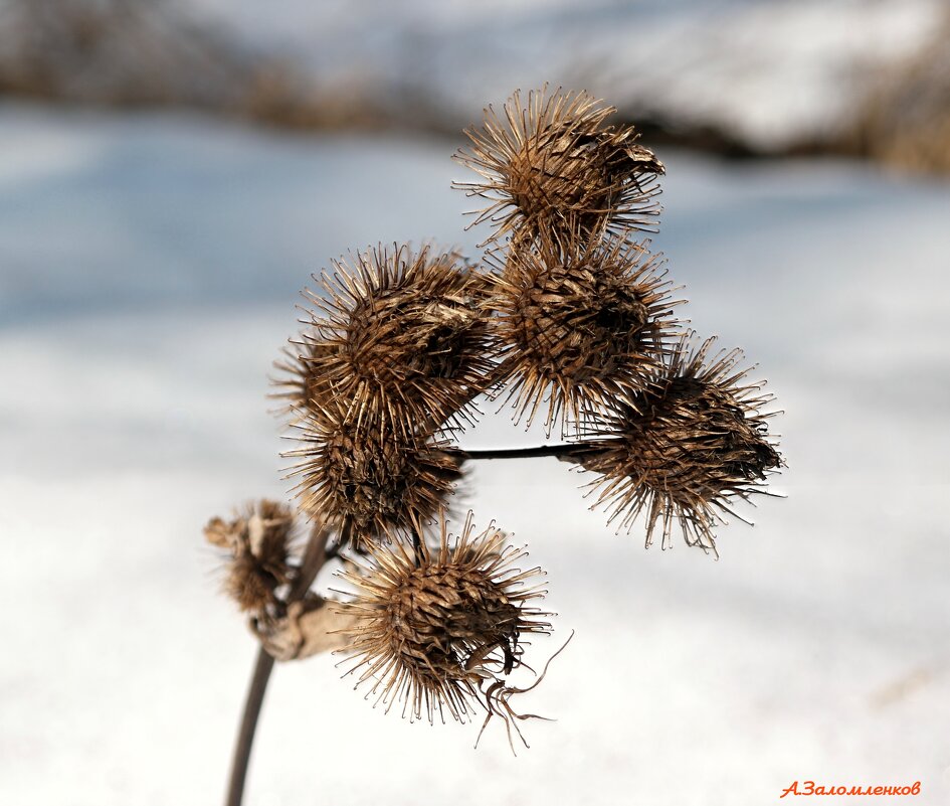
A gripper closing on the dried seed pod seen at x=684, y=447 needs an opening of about 3 centimetres.
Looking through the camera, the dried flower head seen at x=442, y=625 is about 21 centimetres away.
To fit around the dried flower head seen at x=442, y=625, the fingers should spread 3 centimetres.
